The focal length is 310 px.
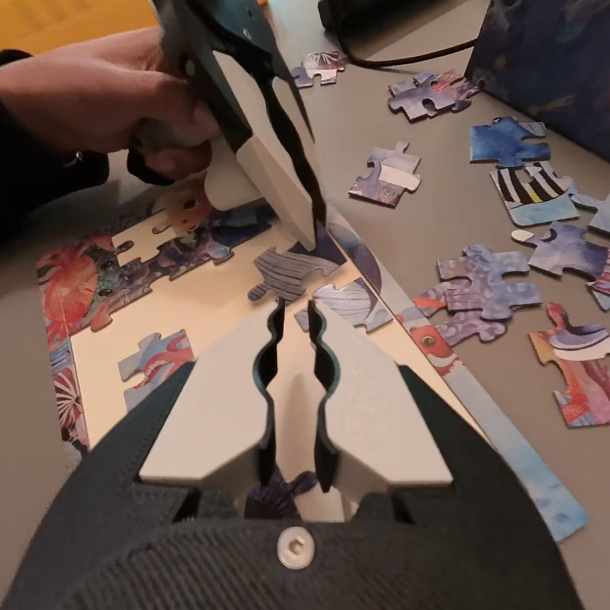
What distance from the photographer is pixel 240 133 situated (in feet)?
0.525

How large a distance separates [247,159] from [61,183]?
0.172 meters

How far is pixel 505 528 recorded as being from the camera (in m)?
0.054

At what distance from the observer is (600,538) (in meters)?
0.122

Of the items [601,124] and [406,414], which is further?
[601,124]

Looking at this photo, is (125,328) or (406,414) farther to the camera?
(125,328)

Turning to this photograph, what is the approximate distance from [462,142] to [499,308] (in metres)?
0.131

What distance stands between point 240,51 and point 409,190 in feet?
0.417

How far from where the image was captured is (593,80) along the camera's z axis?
198 millimetres

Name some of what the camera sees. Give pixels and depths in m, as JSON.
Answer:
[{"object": "red crab", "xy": [77, 283], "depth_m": 0.231}, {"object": "blue puzzle box", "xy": [572, 57], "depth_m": 0.202}]

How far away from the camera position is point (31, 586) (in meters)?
0.044

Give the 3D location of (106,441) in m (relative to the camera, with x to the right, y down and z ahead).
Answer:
(-0.045, 0.031, 0.067)

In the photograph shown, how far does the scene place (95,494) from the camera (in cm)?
5.7

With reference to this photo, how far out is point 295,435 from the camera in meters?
0.158

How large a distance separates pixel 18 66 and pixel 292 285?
19.8 cm

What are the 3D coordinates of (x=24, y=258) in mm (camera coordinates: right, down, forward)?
(-227, -36, 253)

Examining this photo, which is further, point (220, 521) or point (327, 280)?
point (327, 280)

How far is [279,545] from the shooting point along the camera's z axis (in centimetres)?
4.7
